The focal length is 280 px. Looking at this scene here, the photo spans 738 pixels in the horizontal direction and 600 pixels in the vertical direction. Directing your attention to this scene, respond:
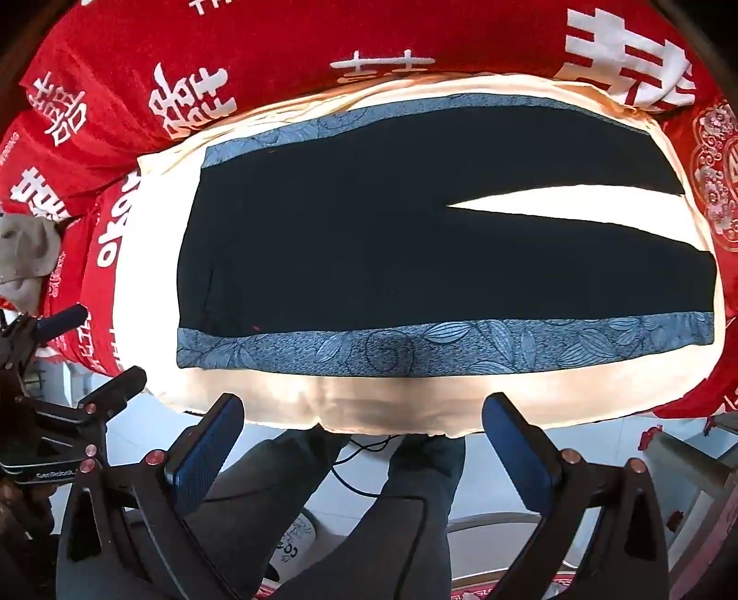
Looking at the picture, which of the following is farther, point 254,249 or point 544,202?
point 254,249

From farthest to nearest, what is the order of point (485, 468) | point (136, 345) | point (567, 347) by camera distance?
point (485, 468) > point (136, 345) > point (567, 347)

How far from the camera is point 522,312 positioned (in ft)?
0.840

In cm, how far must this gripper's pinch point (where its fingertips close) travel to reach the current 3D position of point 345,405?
22.1

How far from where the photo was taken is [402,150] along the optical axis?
0.312m

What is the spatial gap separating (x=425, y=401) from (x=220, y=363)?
250 mm

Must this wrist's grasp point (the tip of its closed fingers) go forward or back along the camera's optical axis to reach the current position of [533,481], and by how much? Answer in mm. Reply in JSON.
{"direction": "back", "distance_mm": 64}

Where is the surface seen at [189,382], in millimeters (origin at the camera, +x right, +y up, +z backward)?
(-272, -108, -377)

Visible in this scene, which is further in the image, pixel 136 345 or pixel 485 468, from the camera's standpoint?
pixel 485 468

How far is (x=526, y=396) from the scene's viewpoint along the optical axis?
265mm

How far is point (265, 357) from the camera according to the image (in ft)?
1.021

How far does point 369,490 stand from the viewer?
786 millimetres

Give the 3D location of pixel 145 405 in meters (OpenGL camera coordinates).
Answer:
(-1.035, -0.437, -1.006)

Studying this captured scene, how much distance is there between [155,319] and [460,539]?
90.4 cm

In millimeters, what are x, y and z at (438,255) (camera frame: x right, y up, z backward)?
(79, 61, -282)

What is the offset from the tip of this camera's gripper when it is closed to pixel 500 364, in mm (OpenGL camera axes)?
(139, -15, -132)

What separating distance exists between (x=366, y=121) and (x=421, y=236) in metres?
0.207

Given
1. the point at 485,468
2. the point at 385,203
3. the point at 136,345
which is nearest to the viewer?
the point at 385,203

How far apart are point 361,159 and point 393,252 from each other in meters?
0.140

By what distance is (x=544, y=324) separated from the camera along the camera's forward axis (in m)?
0.248

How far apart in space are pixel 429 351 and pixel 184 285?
1.094ft

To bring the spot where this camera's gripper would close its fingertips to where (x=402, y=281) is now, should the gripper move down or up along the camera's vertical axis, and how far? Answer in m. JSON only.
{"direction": "up", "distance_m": 0.070}

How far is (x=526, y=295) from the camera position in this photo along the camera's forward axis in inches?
10.09

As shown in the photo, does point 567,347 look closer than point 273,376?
Yes

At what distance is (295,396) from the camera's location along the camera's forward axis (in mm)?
344

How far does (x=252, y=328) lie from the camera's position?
31.9 cm

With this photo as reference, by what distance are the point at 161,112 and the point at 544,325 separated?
682 millimetres
